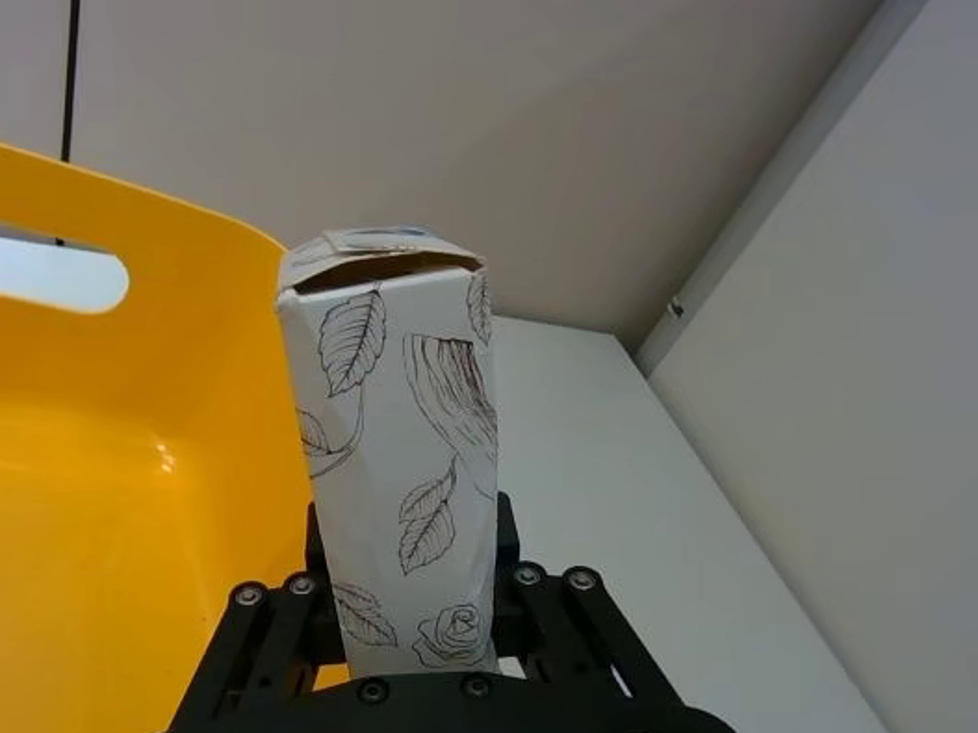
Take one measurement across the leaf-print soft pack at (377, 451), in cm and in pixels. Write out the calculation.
True size ≈ 3.3 cm
Opposite edges: (308, 456), (498, 445)
Size in pixels = √((498 - 308)² + (456 - 445)²) = 190 px
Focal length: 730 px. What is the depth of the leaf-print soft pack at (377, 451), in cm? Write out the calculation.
Depth = focal length · true size / size in pixels = 730 · 3.3 / 190 = 12.7 cm
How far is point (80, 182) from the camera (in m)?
0.234
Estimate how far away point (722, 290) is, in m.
0.549
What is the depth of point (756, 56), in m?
0.461
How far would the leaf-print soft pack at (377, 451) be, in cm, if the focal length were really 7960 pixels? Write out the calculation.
Depth = focal length · true size / size in pixels = 7960 · 3.3 / 190 = 138.3 cm
